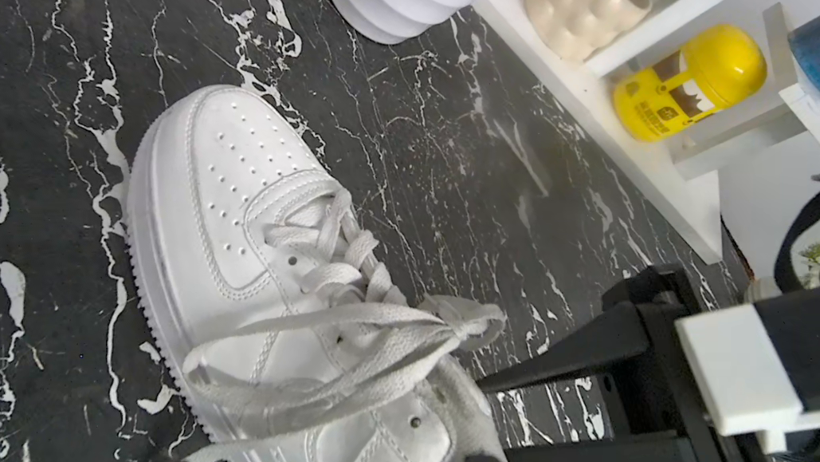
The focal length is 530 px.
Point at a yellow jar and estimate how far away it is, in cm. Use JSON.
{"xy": [712, 71], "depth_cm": 50.3}
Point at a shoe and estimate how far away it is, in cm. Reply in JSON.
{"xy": [324, 387], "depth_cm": 20.4}
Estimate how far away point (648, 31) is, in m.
0.525
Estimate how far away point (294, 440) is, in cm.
20.6
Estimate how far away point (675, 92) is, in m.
0.527
